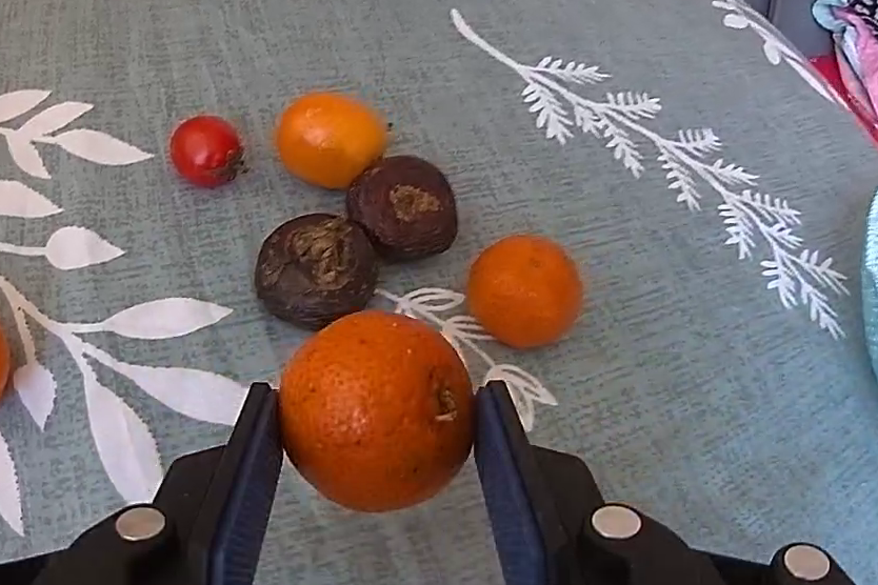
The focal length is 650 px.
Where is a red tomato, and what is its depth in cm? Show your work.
Pixel: (205, 150)
Opposite edges: (190, 119), (222, 183)
Apparent size = √((222 − 190)² + (183 − 119)²) = 72 px
True size ≈ 2.8 cm
Distance = focal length × true size ÷ apparent size = 650 × 2.8 ÷ 72 = 25.3 cm
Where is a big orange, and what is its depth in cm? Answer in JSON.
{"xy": [375, 397], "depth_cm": 11.1}
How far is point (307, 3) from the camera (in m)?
0.334
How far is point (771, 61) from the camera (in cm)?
40.7
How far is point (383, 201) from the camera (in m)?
0.229
